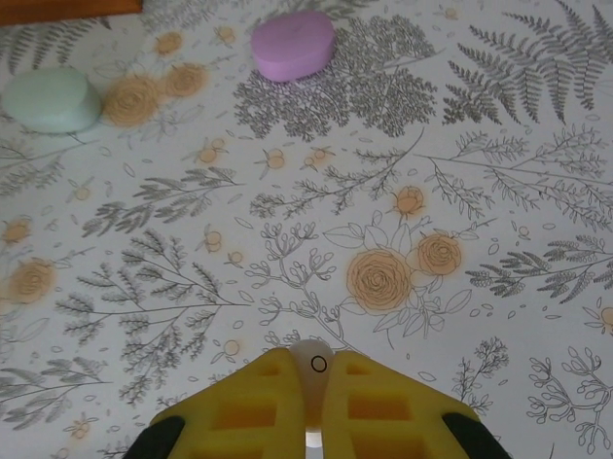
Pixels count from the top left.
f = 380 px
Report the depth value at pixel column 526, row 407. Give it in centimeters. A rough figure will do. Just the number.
21
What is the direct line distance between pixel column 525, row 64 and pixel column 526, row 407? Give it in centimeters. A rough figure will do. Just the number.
23
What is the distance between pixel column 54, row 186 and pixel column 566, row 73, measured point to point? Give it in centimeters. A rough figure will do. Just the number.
37
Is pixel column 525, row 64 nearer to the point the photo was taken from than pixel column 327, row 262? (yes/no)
no
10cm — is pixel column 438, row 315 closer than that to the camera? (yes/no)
no
